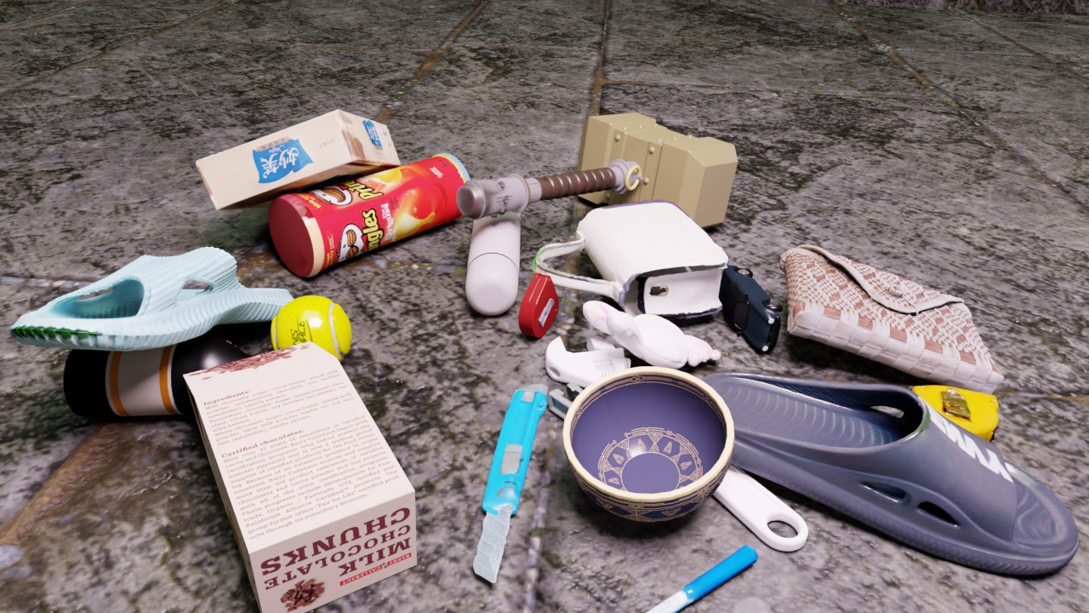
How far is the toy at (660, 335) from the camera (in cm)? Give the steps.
Edge pixels: (587, 301), (698, 364)
Physical size across the line of sight ≈ 11.0 cm
Apparent size = √((698 − 587)² + (364 − 301)²) = 128 px
Focal length ≈ 780 px
Distance = focal length × physical size ÷ apparent size = 780 × 11.0 ÷ 128 = 67.0 cm
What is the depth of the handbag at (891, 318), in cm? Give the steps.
Edge pixels: (787, 300), (1002, 373)
Physical size across the line of sight ≈ 20.3 cm
Apparent size = √((1002 − 787)² + (373 − 300)²) = 227 px
Distance = focal length × physical size ÷ apparent size = 780 × 20.3 ÷ 227 = 69.8 cm
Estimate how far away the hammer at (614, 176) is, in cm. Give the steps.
Edge pixels: (460, 186), (730, 197)
Physical size across the line of sight ≈ 30.0 cm
Apparent size = √((730 − 460)² + (197 − 186)²) = 270 px
Distance = focal length × physical size ÷ apparent size = 780 × 30.0 ÷ 270 = 86.7 cm
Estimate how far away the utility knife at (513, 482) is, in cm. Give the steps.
Edge pixels: (533, 384), (479, 575)
Physical size across the line of sight ≈ 14.3 cm
Apparent size = √((533 − 479)² + (575 − 384)²) = 198 px
Distance = focal length × physical size ÷ apparent size = 780 × 14.3 ÷ 198 = 56.3 cm
